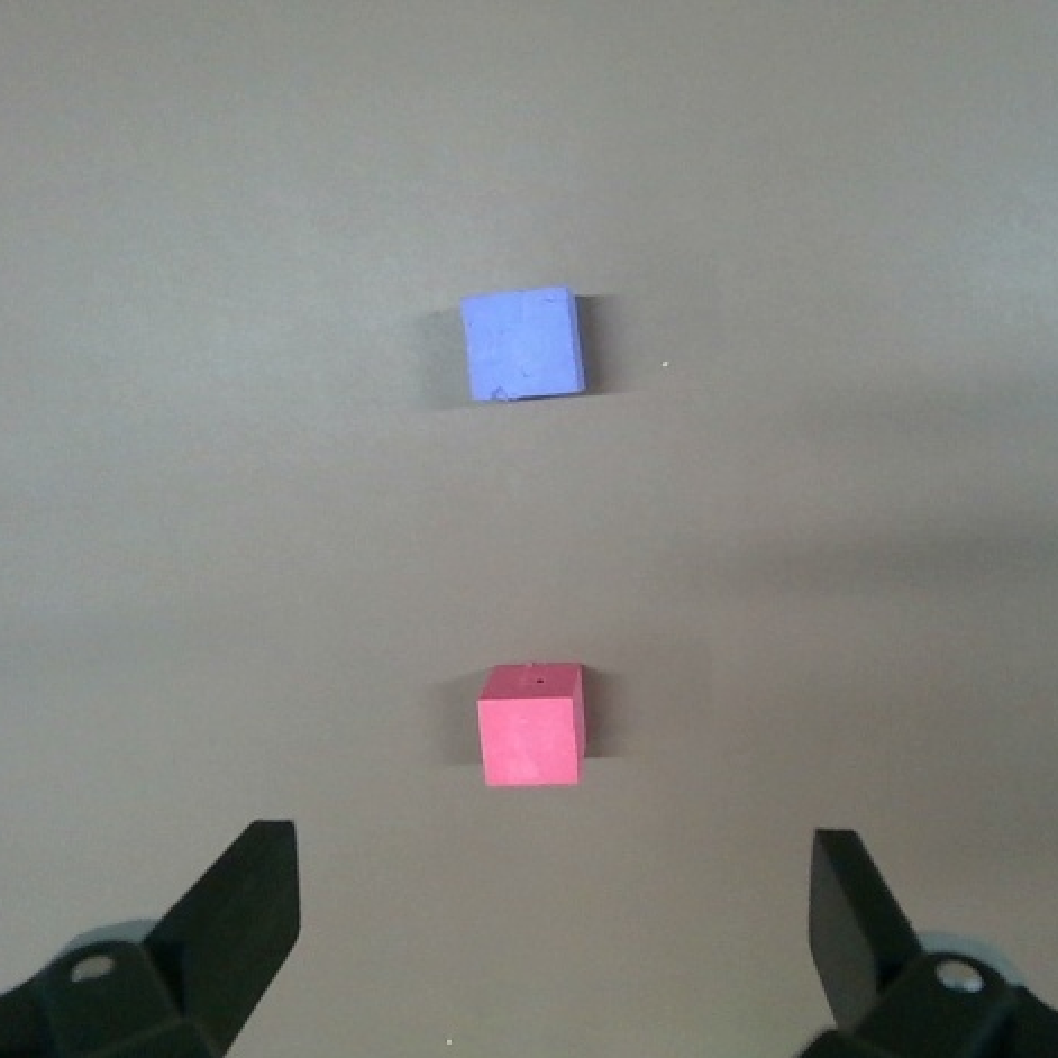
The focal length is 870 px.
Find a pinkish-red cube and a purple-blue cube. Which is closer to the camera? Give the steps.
Pinkish-red cube: at (531, 701), depth: about 54.1 cm
Purple-blue cube: at (522, 335), depth: about 49.2 cm
Comparison: 49.2 < 54.1
Closer: purple-blue cube
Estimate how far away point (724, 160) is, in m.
0.52
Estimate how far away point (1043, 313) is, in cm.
53.2
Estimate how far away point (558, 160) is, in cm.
52.5
